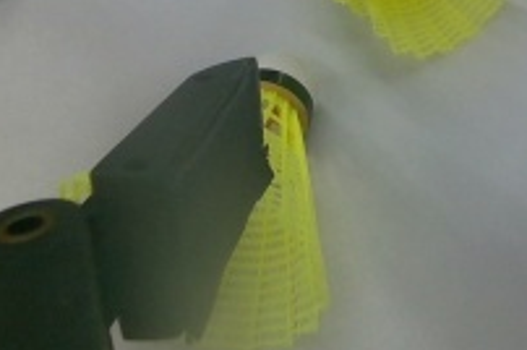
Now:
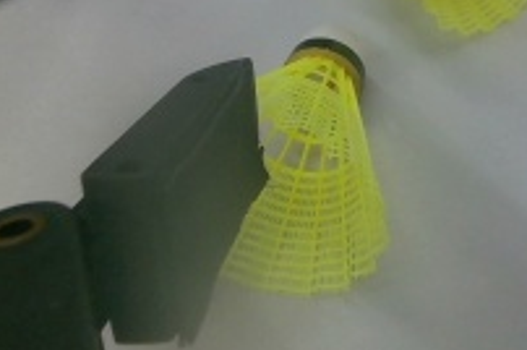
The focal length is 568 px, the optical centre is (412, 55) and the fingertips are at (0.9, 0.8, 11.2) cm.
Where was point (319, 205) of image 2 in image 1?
[264, 250]
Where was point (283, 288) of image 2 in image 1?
[224, 345]
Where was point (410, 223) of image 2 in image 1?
[361, 267]
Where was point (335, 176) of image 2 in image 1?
[279, 220]
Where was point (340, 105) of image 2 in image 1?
[280, 146]
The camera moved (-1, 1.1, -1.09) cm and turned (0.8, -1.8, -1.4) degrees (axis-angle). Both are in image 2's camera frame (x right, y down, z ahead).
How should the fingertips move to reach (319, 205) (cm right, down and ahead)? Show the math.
Same point in image 1: (264, 250)
Lens distortion: small
Corrected for the turn = (264, 250) rotated by (-0.8, 1.8, 1.4) degrees = (277, 254)
Disparity in y = 254 − 205 = 49 px
Pixels from centre = 254 − 55 = 199 px
Depth = (focal length × move down − pixels from centre × move ahead) / disparity = (568 × 1.1 − 199 × (-1.09)) / 49 = (624.8 − (-216.91)) / 49 = 841.71 / 49 = 17.2 cm
Right of the camera = (x − centre x) × depth / focal length = (319 − 412) × 17.2 / 568 = -2.8 cm
Down from the camera = (y − centre y) × depth / focal length = (205 − 55) × 17.2 / 568 = 4.5 cm
From the fingertips = (right, down, depth) − fingertips = (-2.8, 4.5, 17.2) − (0.9, 0.8, 11.2) = (-3.7, 3.7, 6.0) cm
Would the fingertips close on that exact spot? no
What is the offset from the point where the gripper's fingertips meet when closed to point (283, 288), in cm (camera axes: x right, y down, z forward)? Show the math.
Same point in image 1: (224, 345)
Lens distortion: small
Corrected for the turn = (224, 345) rotated by (-0.8, 1.8, 1.4) degrees = (235, 348)
Disparity in y = 348 − 288 = 60 px
Pixels from centre = 348 − 55 = 293 px
Depth = (focal length × move down − pixels from centre × move ahead) / disparity = (568 × 1.1 − 293 × (-1.09)) / 60 = (624.8 − (-319.37)) / 60 = 944.17 / 60 = 15.7 cm
Right of the camera = (x − centre x) × depth / focal length = (283 − 412) × 15.7 / 568 = -3.6 cm
Down from the camera = (y − centre y) × depth / focal length = (288 − 55) × 15.7 / 568 = 6.4 cm
From the fingertips = (right, down, depth) − fingertips = (-3.6, 6.4, 15.7) − (0.9, 0.8, 11.2) = (-4.5, 5.6, 4.5) cm
Would the fingertips close on that exact spot? no
